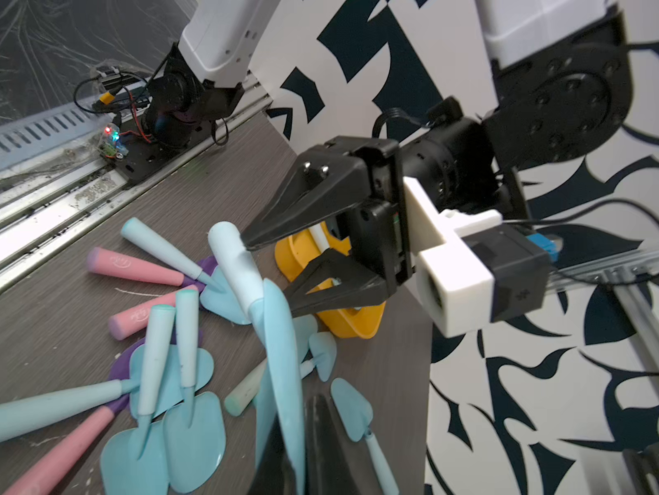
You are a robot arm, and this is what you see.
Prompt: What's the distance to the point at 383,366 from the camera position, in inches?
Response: Approx. 23.7 in.

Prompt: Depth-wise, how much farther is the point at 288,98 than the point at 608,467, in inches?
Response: Approx. 7.1 in.

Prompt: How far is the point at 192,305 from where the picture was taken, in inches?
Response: Approx. 12.0 in.

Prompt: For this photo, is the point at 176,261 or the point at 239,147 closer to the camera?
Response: The point at 176,261.

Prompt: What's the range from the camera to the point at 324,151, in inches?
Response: Approx. 7.5 in.

